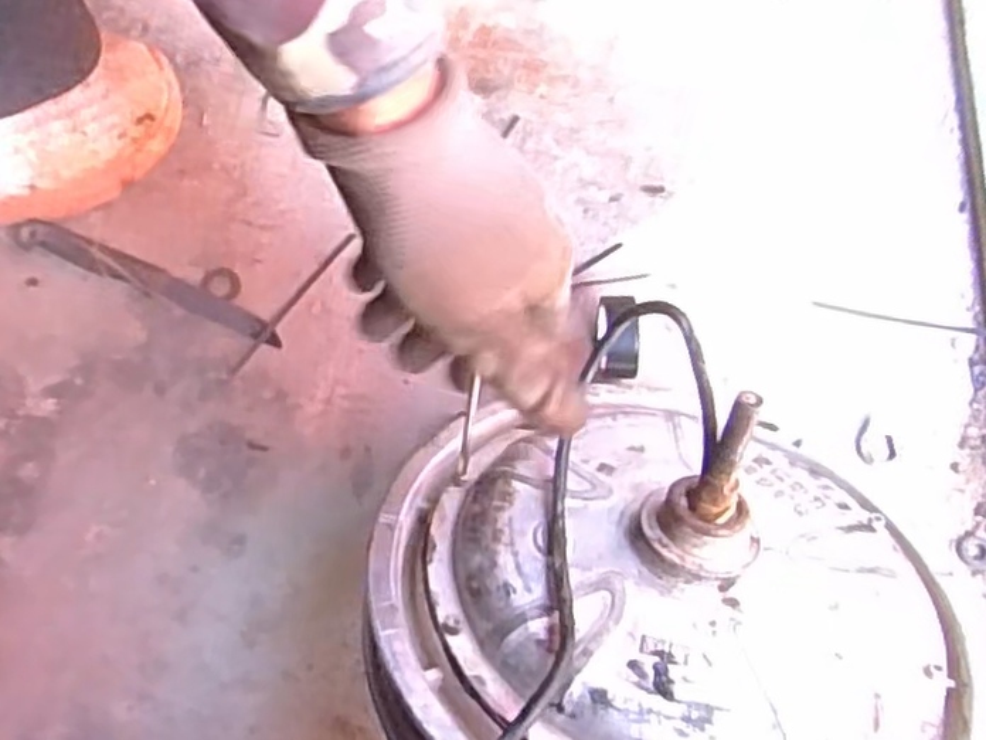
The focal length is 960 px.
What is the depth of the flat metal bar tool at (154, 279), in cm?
56.3
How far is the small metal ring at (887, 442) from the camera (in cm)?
54.0
